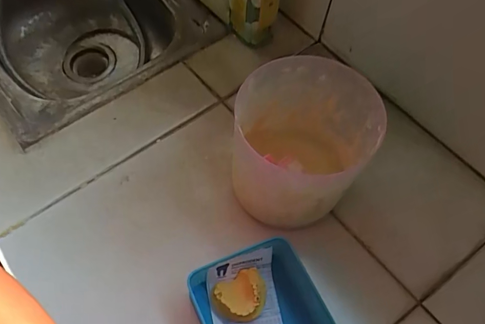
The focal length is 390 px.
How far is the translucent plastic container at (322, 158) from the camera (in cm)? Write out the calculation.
Endpoints: (302, 55), (302, 227)
True span ~ 21.6 cm
Apparent span = 227 - 55 = 172 px
Depth = focal length * true span / apparent span = 390 * 21.6 / 172 = 49.0 cm
